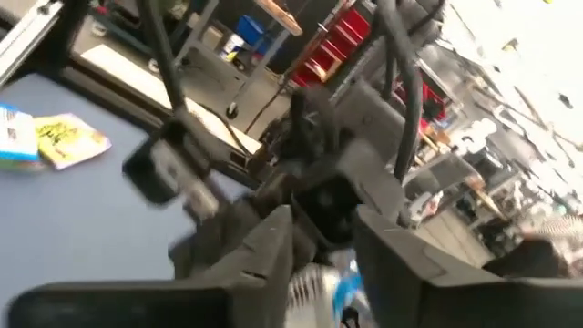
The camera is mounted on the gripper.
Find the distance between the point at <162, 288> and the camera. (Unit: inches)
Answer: 1.3 in
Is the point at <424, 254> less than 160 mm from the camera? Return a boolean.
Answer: True
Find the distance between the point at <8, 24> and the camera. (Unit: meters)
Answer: 0.378 m
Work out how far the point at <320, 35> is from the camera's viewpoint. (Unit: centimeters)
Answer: 351.0 cm
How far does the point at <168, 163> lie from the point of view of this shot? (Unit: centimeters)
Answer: 15.0 cm
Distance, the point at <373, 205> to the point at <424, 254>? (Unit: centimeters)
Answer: 8.3 cm
